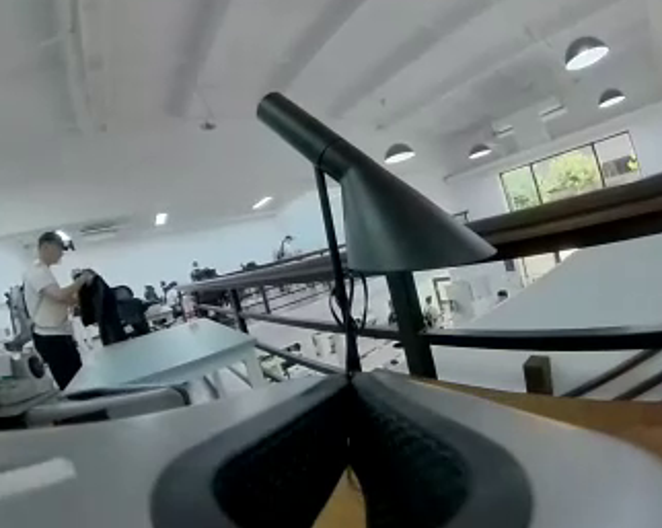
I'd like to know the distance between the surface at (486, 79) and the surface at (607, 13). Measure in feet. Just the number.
8.2
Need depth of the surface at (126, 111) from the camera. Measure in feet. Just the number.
13.6
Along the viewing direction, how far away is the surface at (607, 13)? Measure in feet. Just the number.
9.6
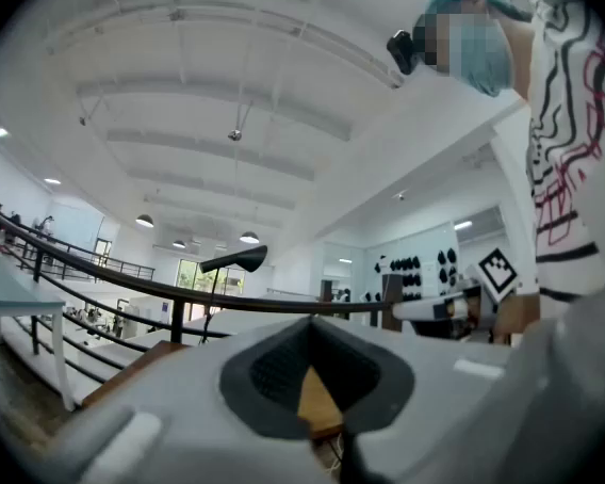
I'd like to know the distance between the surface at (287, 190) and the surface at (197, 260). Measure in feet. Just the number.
17.7
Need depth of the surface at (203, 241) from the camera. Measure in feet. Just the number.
22.5
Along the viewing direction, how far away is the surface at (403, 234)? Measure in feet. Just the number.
12.2
